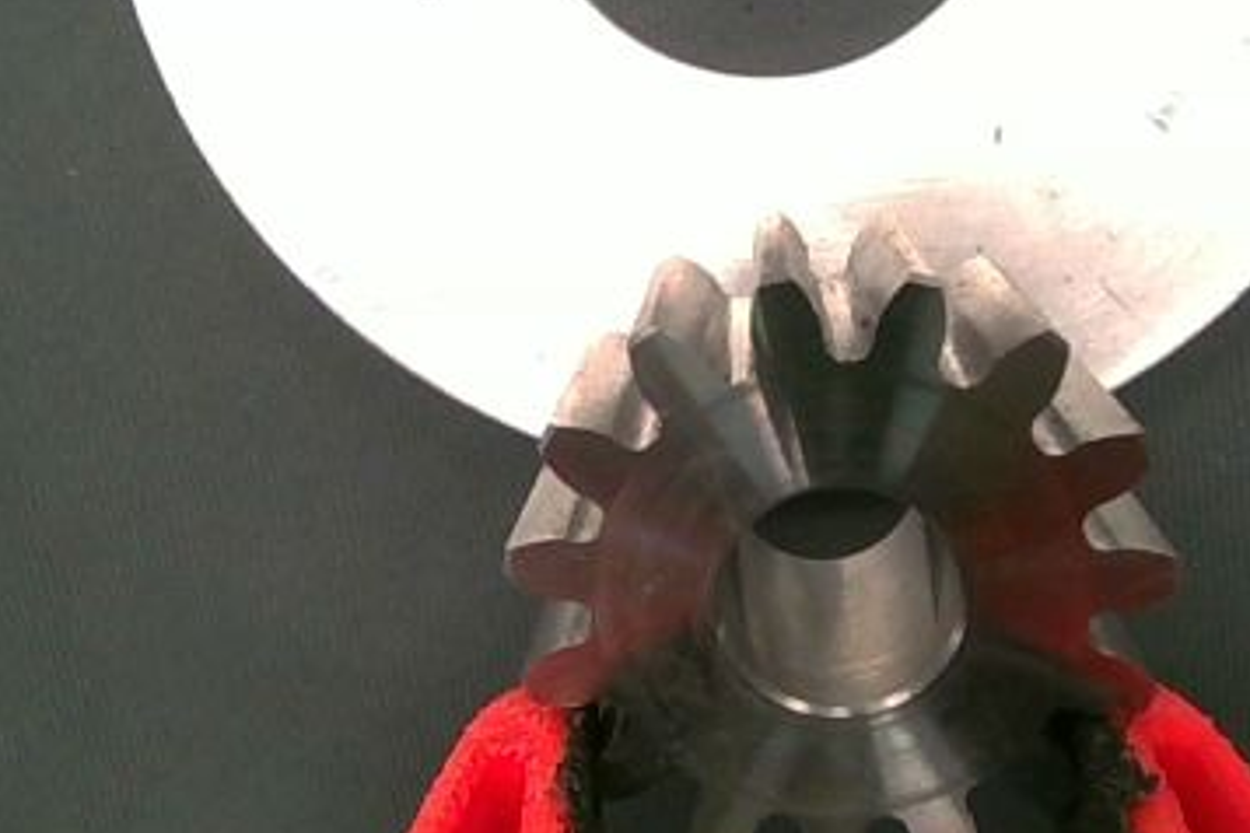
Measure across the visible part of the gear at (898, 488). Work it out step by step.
Real size ≈ 3.6 cm
Edge pixels: (637, 733), (1059, 338)
Size in pixels = √((1059 - 637)² + (733 - 338)²) = 578 px
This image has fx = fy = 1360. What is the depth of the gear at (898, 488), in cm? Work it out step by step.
Depth = focal length · real size / size in pixels = 1360 · 3.6 / 578 = 8.5 cm
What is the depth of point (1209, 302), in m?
0.147
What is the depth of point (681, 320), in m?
0.084
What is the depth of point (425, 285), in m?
0.152
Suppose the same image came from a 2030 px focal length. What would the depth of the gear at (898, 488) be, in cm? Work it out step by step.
Depth = focal length · real size / size in pixels = 2030 · 3.6 / 578 = 12.6 cm
